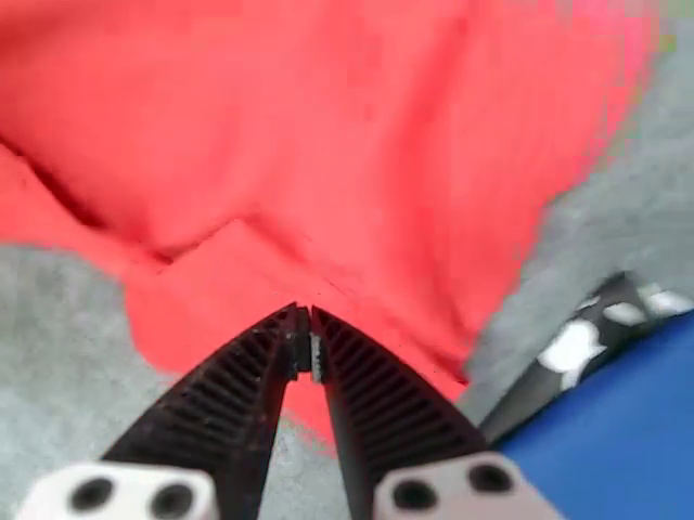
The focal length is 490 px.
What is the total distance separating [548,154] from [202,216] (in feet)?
0.41

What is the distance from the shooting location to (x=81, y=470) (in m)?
0.07

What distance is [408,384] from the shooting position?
10.1cm

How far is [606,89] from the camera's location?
159mm

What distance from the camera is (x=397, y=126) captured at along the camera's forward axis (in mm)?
166

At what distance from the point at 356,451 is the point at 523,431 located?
0.13 m

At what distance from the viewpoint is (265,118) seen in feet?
0.55

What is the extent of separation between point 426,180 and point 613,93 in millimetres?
65

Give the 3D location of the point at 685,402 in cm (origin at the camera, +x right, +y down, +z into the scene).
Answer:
(11.9, 5.1, 16.9)

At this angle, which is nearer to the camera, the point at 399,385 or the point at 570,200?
the point at 399,385

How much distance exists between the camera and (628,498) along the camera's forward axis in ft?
0.63

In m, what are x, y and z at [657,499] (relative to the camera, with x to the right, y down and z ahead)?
(0.124, 0.097, 0.192)

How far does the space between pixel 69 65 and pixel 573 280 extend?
195mm

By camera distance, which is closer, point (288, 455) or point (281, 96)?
point (281, 96)

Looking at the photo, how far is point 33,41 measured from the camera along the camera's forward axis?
0.525 ft

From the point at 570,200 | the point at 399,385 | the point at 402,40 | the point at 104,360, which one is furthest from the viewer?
the point at 104,360

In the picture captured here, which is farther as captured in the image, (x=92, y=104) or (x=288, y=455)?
(x=288, y=455)

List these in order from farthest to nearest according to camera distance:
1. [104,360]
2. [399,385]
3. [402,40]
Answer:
[104,360] → [402,40] → [399,385]

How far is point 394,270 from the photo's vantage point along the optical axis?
0.601ft

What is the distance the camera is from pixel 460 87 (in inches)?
6.30

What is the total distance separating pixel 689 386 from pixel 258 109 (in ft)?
0.56

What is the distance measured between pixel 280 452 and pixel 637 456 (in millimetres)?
150

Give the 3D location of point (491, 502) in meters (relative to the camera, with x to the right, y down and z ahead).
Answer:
(0.022, 0.036, 0.071)
